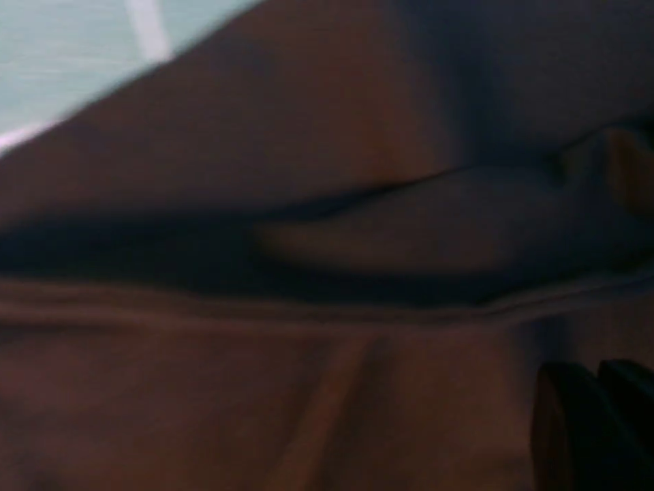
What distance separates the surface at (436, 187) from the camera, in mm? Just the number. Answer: 171
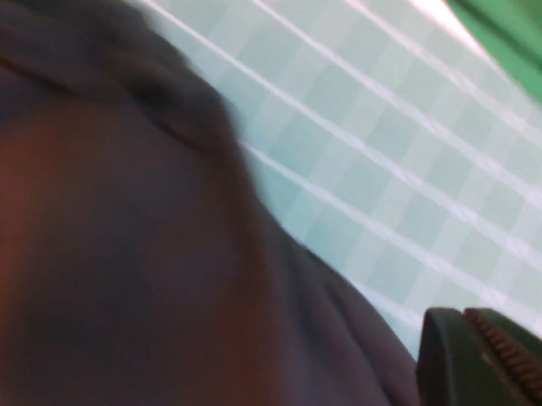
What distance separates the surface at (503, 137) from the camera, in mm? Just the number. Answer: 338
